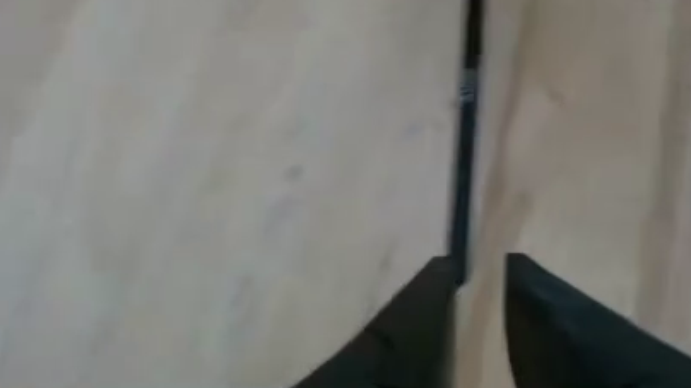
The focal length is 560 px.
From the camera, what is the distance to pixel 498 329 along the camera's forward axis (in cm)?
14.7

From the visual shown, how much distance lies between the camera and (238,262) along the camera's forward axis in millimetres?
161

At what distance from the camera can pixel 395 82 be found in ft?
0.554

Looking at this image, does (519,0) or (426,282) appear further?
(519,0)

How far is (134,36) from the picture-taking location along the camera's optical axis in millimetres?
184

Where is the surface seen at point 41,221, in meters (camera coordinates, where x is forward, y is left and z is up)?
(0.172, 0.086, -0.008)

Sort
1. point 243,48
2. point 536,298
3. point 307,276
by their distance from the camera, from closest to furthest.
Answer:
point 536,298, point 307,276, point 243,48

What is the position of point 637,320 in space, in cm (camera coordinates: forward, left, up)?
(14.2, -7.9, -3.5)

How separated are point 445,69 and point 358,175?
43 mm

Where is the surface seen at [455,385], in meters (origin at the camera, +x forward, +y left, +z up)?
(0.145, -0.029, -0.050)

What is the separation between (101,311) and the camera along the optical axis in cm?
16.2

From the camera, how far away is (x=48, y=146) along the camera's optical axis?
0.178 m

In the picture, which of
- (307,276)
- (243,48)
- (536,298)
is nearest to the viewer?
(536,298)

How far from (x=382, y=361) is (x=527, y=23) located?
138mm

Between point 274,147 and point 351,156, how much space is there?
2.3cm

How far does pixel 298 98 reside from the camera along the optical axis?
172 millimetres

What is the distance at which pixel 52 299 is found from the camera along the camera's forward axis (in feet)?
0.542

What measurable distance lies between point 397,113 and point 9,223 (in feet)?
0.380

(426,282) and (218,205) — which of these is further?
(218,205)

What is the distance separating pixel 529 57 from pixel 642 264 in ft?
0.231

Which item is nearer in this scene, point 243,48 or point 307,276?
point 307,276

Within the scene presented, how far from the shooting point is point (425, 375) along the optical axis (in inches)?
2.42

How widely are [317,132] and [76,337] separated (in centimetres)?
8.6
